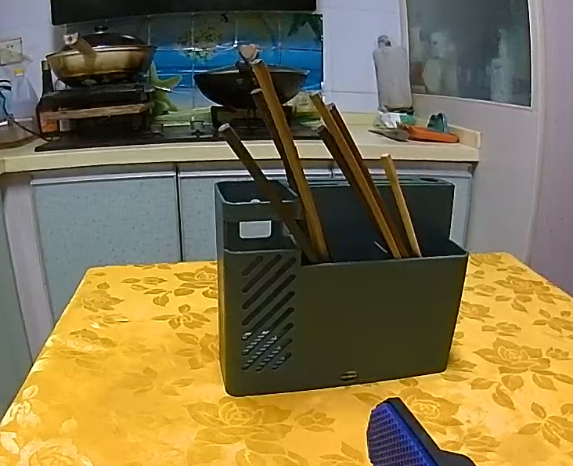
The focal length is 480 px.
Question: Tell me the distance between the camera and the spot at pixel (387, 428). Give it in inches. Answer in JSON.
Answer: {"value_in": 4.0}

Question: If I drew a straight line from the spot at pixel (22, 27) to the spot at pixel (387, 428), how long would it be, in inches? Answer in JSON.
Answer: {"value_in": 69.5}

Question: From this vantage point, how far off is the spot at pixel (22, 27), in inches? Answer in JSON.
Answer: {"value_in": 55.1}

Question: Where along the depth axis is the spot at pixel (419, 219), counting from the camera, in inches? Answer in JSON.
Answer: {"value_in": 16.4}

